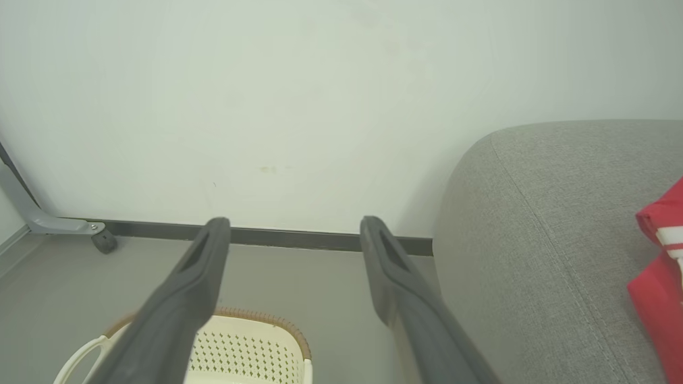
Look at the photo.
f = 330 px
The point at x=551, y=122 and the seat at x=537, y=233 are 0.248 metres apart.
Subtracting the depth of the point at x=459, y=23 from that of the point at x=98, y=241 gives 0.249 metres.
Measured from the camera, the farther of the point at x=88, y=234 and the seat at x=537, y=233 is the point at x=88, y=234.
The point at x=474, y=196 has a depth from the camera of 0.431 metres.
